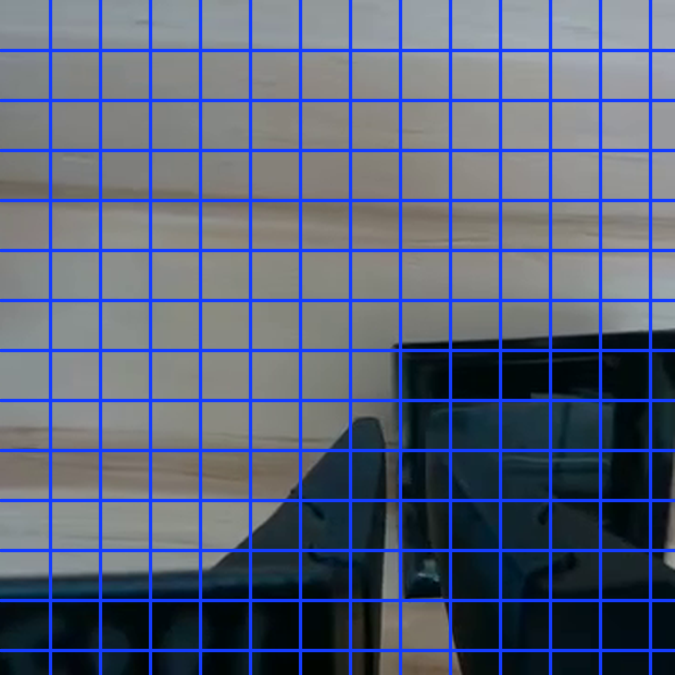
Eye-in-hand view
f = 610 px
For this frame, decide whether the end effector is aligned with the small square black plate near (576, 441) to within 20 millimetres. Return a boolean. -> False
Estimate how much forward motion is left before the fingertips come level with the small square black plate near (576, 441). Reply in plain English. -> About 23 millimetres.
